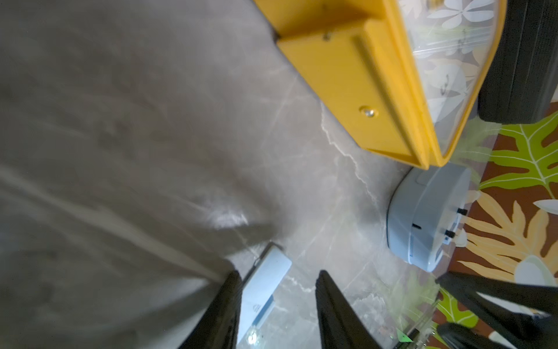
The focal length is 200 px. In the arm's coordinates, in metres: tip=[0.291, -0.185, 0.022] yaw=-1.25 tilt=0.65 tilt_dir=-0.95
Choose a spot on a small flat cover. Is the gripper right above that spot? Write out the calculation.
Small flat cover: at (266, 272)
Where the gripper would land: (264, 268)
Error right in the picture ≈ 0.001 m
Error up in the picture ≈ -0.003 m
Picture right, in the arm's axes = (cos(yaw), sin(yaw)) = (cos(-1.25), sin(-1.25)) = (0.315, -0.949)
Picture up, in the arm's axes = (-sin(yaw), cos(yaw)) = (0.949, 0.315)
Move = error right × picture right + error up × picture up = 0.001 × (0.315, -0.949) + (-0.003) × (0.949, 0.315) = (-0.003, -0.002) m
Target = tip + move = (0.291, -0.185) + (-0.003, -0.002) = (0.288, -0.187) m
Length of the move = √((-0.003)² + (-0.002)²) = 0.004 m
Lined up (within 0.02 m)? 0.004 < 0.02, so yes
